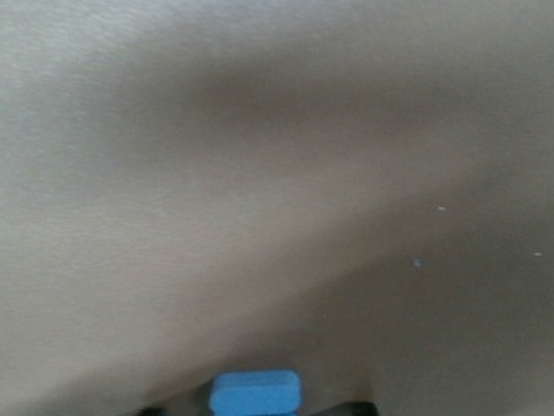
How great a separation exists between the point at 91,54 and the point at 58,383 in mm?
90

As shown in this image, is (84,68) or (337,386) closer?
(84,68)

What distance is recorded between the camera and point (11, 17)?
12.5cm

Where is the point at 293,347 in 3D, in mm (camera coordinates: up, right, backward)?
(-39, 5, -149)

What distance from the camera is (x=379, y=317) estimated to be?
14.7 cm

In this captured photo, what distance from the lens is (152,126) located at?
0.432 feet

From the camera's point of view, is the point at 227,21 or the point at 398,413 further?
the point at 398,413

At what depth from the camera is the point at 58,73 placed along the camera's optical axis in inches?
5.04

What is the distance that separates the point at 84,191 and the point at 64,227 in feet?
0.037

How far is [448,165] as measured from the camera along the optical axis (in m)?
0.136

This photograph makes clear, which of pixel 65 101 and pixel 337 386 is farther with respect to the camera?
pixel 337 386

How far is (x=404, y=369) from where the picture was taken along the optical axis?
151 millimetres

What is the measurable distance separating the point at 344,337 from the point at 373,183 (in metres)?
0.045

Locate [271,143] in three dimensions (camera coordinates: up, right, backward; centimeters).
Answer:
(1.6, -0.1, -13.3)

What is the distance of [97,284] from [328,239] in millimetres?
62

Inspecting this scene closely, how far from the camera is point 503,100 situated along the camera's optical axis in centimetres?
13.2

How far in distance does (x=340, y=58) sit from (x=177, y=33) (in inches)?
1.52

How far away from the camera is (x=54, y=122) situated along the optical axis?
0.131 meters

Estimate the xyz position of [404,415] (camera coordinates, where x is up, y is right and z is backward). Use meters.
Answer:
(-0.061, 0.038, -0.155)

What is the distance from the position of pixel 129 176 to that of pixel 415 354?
0.302 feet

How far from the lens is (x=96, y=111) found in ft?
0.428
